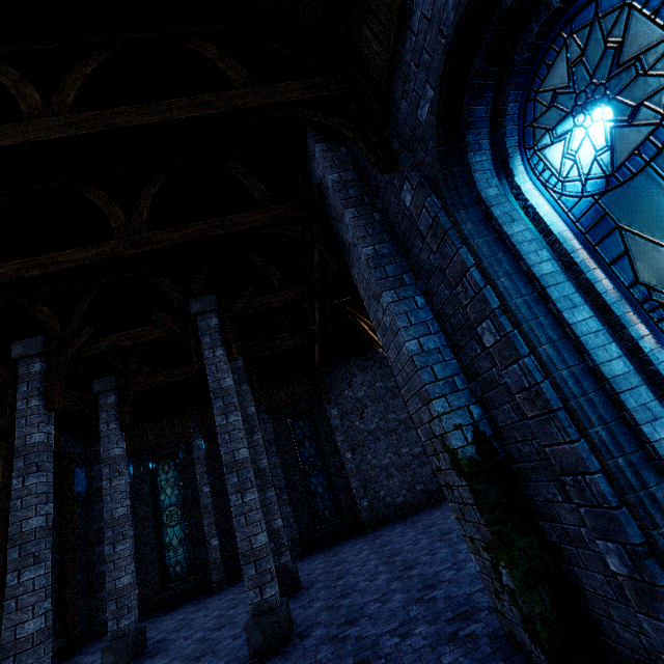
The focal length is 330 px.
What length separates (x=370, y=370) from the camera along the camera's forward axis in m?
16.1

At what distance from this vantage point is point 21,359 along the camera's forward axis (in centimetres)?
758

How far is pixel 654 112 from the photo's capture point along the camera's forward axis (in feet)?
6.33

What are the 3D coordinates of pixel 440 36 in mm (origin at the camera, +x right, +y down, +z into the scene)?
(934, -2542, 2859)

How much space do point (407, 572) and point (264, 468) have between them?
458 centimetres

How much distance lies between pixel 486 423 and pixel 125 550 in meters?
9.89

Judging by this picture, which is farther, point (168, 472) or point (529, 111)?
point (168, 472)

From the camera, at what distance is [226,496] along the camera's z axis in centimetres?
1366

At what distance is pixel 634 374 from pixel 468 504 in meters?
2.32

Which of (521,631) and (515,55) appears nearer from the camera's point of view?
(515,55)

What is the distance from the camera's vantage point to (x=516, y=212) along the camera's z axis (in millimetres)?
2734

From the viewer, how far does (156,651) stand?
788cm

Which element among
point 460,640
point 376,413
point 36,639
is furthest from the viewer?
point 376,413

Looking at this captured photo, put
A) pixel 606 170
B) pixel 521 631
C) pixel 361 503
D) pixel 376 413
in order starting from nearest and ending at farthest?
pixel 606 170 < pixel 521 631 < pixel 361 503 < pixel 376 413

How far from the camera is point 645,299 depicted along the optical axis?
2238mm

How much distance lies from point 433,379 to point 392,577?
556cm

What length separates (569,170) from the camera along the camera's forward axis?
8.21 feet

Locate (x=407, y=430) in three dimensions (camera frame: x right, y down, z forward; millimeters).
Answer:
(3397, 4427, 14992)

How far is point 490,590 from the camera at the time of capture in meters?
3.79

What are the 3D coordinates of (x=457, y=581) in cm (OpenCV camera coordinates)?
(215, 430, 571)

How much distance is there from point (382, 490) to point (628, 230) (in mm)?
13784

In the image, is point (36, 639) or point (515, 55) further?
point (36, 639)

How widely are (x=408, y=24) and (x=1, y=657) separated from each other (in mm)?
10616
